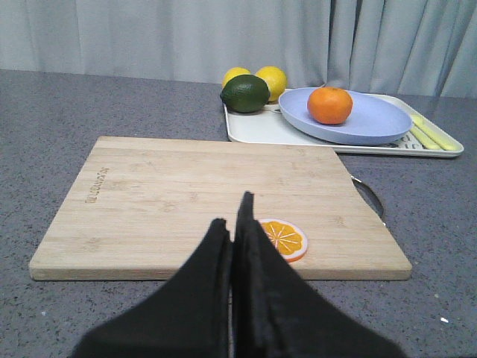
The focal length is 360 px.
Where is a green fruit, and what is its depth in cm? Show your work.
Position in the image: (246, 93)
Edges: (226, 84), (265, 103)
Size in the image = √((265 − 226)² + (103 − 84)²) = 43 px
Real size ≈ 7.6 cm
Depth = focal length × real size ÷ size in the image = 360 × 7.6 ÷ 43 = 63.6 cm
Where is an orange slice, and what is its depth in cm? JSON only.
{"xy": [287, 238], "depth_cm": 34.5}
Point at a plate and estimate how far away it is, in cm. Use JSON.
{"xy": [376, 122], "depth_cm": 67.4}
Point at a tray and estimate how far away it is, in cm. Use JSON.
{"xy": [264, 127], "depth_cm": 61.8}
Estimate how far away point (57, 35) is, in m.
0.735
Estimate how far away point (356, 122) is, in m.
0.669
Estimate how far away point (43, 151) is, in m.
0.485
